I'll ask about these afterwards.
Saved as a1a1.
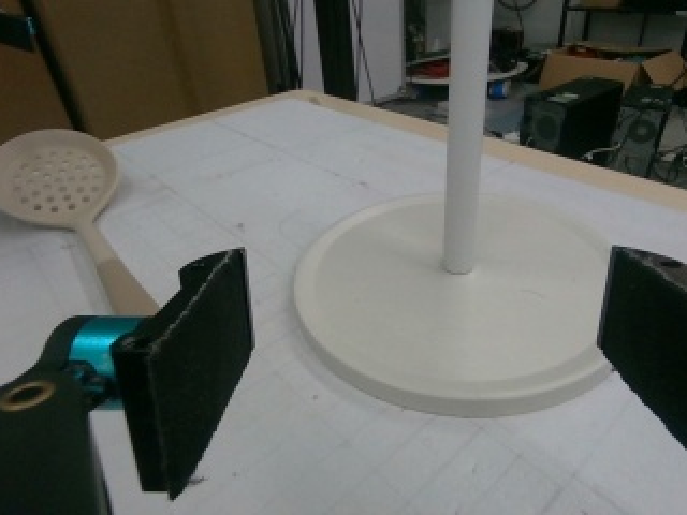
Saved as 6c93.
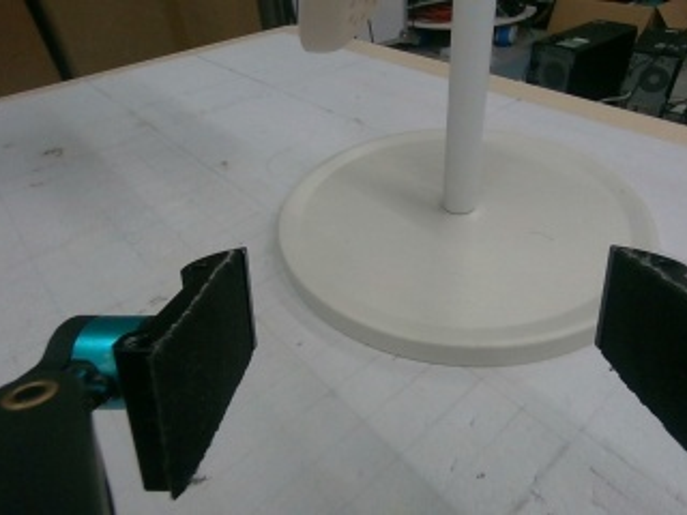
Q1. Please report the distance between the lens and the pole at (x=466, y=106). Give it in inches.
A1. About 8.7 inches.

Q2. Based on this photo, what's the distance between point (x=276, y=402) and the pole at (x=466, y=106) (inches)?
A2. ~6.3 inches

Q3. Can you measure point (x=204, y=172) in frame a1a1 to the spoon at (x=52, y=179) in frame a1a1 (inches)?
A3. 5.2 inches or so.

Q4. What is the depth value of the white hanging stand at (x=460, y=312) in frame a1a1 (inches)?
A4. Close to 9.8 inches.

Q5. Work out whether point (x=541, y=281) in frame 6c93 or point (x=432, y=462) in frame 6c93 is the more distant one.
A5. It's point (x=541, y=281) in frame 6c93.

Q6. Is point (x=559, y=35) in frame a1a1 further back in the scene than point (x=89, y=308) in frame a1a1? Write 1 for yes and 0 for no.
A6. 1

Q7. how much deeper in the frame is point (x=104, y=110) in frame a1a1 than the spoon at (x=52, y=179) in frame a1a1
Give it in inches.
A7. Close to 54.9 inches.

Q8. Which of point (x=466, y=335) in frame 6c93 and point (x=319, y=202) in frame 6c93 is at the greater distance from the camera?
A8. Point (x=319, y=202) in frame 6c93 is the more distant one.

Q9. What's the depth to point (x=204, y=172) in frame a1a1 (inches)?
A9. That's 19.2 inches.

